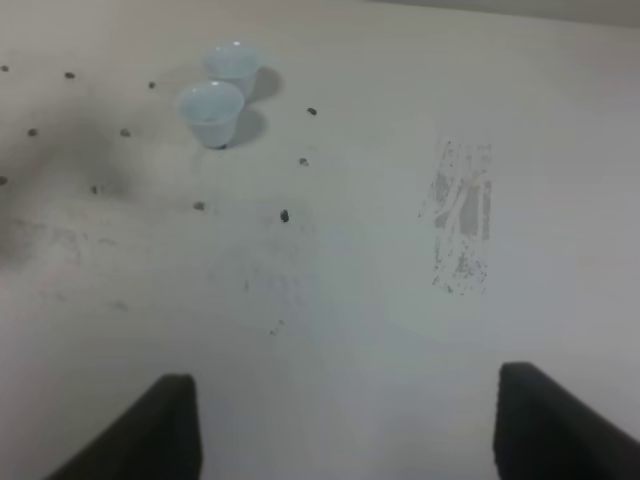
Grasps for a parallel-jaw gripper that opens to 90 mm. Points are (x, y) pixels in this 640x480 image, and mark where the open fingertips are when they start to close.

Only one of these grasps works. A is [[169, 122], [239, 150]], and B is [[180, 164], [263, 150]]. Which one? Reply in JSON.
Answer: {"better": "A", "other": "slips"}

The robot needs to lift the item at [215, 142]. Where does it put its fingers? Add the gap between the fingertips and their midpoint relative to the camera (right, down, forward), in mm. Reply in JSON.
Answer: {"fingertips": [[169, 131], [257, 118]], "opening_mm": 87, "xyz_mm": [-106, -97, 499]}

